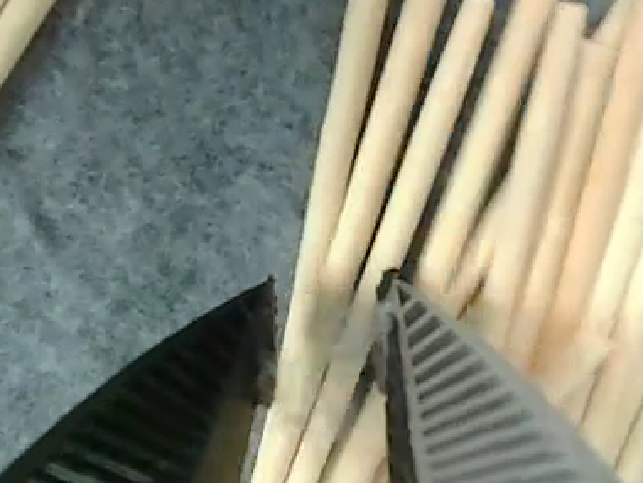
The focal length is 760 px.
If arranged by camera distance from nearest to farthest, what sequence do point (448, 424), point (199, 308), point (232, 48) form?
point (448, 424) < point (232, 48) < point (199, 308)

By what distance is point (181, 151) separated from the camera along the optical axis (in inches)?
4.97

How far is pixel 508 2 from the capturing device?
0.370ft

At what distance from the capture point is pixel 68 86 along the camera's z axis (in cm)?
12.3

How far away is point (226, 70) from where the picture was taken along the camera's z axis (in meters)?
0.120

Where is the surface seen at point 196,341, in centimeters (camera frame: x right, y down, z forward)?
(-1.8, 1.5, 11.2)

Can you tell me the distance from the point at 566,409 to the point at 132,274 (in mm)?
78

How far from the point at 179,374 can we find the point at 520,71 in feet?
0.215

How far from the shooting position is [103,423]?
0.097 metres

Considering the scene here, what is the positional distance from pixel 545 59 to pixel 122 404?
74mm

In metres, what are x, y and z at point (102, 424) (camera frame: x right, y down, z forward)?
(-0.027, 0.023, 0.097)

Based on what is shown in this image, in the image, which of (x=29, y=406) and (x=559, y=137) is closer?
(x=559, y=137)

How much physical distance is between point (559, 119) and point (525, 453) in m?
0.047

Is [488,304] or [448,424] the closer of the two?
[448,424]

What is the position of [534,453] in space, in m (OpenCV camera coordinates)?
(0.024, 0.024, 0.090)

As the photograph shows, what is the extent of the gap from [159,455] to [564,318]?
68 millimetres

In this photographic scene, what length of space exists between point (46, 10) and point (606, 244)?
94mm

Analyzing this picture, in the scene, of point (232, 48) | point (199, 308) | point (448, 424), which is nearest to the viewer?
point (448, 424)

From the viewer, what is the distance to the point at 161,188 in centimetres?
12.9

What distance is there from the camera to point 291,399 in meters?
0.140

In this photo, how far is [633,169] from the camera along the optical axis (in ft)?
0.373

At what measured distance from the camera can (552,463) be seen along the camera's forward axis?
88mm

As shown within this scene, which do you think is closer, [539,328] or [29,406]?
[539,328]
